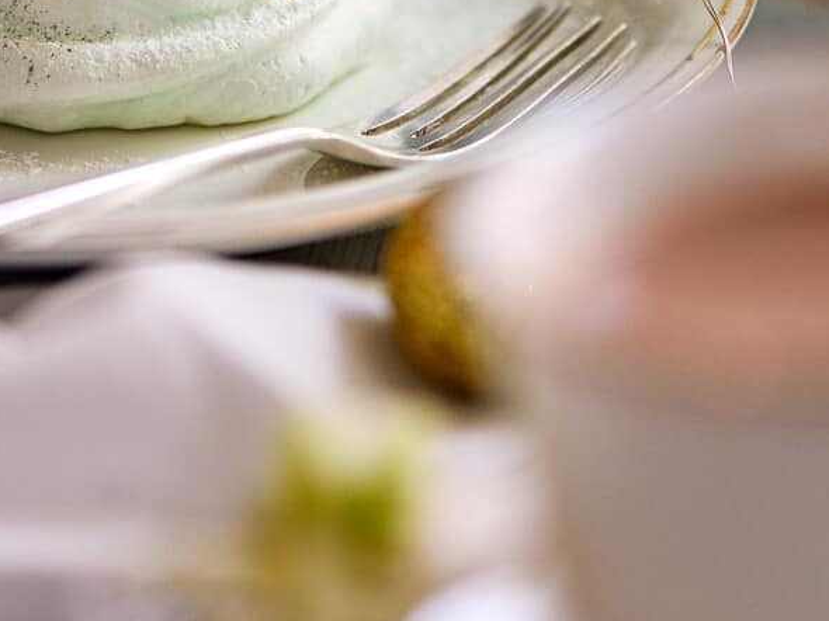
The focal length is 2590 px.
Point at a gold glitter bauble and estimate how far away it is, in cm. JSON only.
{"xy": [433, 308], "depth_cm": 26.0}
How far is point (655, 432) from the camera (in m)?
0.206
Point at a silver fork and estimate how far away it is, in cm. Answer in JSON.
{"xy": [380, 144], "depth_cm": 32.0}
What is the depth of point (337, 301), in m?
0.271
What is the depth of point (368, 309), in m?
0.272
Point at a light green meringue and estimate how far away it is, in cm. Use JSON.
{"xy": [146, 21], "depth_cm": 34.0}
